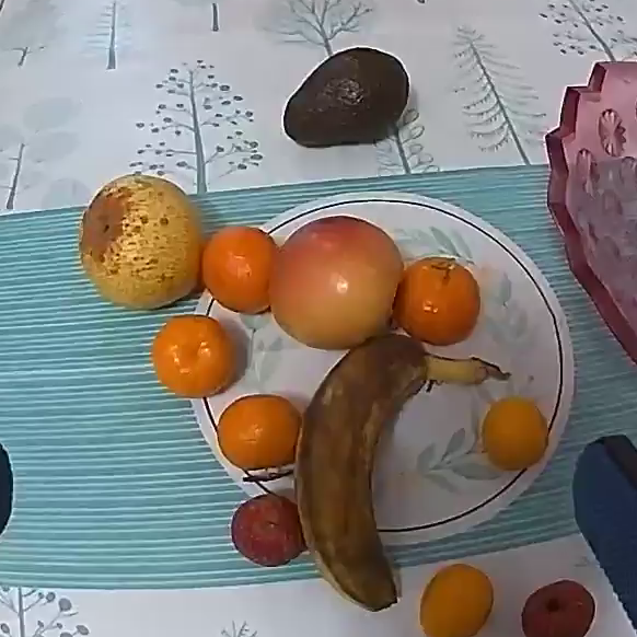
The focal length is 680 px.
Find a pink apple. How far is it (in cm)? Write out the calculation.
Location: (336, 280)
Endpoints: (322, 348), (348, 217)
Size in the image = sqrt((348 - 322)^2 + (348 - 217)^2) = 134 px
Real size ≈ 6.4 cm
Depth = focal length * real size / size in the image = 680 * 6.4 / 134 = 32.5 cm
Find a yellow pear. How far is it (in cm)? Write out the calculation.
Location: (140, 239)
Endpoints: (141, 173), (141, 310)
Size in the image = 310 - 173 = 137 px
Real size ≈ 7.0 cm
Depth = focal length * real size / size in the image = 680 * 7.0 / 137 = 34.7 cm
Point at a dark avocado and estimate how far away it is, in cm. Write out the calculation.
Location: (345, 96)
Endpoints: (287, 101), (410, 92)
Size in the image = sqrt((410 - 287)^2 + (101 - 92)^2) = 123 px
Real size ≈ 7.8 cm
Depth = focal length * real size / size in the image = 680 * 7.8 / 123 = 43.1 cm
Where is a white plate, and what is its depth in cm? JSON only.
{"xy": [541, 339], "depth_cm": 34.5}
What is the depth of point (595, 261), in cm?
30.4
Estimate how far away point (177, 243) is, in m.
0.335
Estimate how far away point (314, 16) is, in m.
0.510
